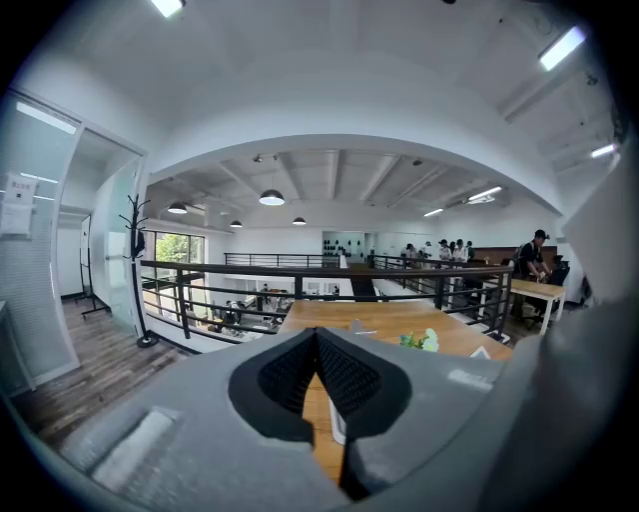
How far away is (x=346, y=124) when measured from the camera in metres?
1.155

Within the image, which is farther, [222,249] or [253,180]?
[222,249]

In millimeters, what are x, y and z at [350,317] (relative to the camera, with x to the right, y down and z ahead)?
(192, 370, 843)

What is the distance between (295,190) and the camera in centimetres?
587.3

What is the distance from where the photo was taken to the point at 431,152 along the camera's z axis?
1.188 m

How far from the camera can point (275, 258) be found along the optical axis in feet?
24.602

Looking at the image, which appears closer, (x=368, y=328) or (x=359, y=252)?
(x=368, y=328)

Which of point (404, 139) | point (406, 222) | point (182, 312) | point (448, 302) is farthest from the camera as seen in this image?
point (406, 222)

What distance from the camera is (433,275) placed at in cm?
119.3

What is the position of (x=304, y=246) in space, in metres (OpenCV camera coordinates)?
(-0.711, -0.416, 7.404)

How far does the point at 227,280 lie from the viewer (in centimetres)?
776.1

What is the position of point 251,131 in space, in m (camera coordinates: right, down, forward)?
(-0.690, -1.269, 1.218)

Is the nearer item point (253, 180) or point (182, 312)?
point (182, 312)

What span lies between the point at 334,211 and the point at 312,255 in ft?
7.968

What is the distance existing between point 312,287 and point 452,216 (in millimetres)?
7768

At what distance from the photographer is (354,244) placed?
7747mm

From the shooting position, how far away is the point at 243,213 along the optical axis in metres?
7.110

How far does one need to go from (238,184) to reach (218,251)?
4.048m

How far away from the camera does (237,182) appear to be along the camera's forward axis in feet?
15.383

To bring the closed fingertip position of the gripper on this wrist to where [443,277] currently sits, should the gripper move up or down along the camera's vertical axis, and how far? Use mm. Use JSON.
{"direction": "down", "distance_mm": 159}

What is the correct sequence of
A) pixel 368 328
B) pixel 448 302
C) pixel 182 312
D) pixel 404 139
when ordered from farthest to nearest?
1. pixel 448 302
2. pixel 182 312
3. pixel 404 139
4. pixel 368 328

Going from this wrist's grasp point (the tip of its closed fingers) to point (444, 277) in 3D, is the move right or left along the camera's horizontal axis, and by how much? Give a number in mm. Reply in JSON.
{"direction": "right", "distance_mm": 1185}

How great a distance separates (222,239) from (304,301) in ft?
26.641

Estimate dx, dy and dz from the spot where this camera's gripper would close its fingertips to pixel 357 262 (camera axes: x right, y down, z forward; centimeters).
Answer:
(207.3, 34.7, 766.9)

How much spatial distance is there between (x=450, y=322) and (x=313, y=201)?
7.036 meters

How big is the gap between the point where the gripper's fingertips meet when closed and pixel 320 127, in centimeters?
164.3

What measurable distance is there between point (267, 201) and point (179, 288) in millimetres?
2382
